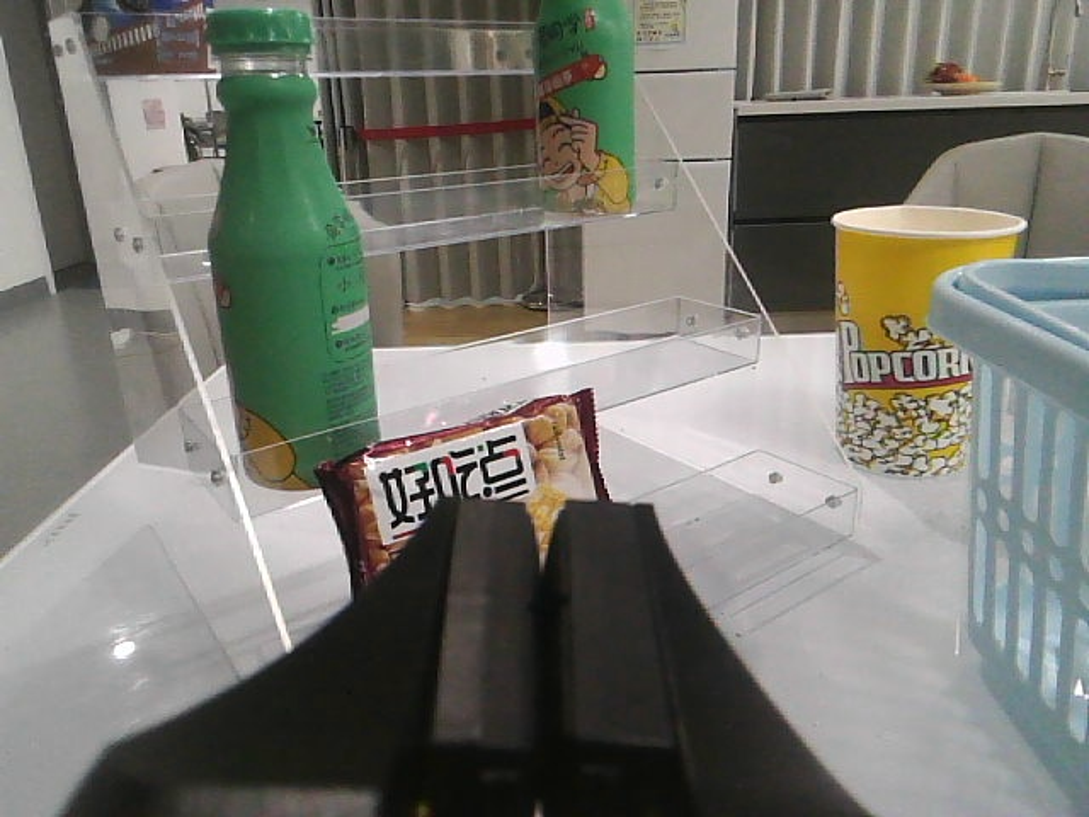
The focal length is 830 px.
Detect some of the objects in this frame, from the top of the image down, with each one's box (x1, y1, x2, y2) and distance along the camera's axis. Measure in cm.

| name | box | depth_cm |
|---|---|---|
| green bottle | [536, 0, 636, 213] | 51.3 |
| green bottle | [208, 9, 376, 490] | 35.1 |
| beige chair | [905, 133, 1089, 257] | 163.7 |
| yellow popcorn bucket | [832, 206, 1026, 477] | 57.5 |
| light blue plastic basket | [929, 259, 1089, 803] | 29.8 |
| brown snack bag | [315, 390, 607, 591] | 39.6 |

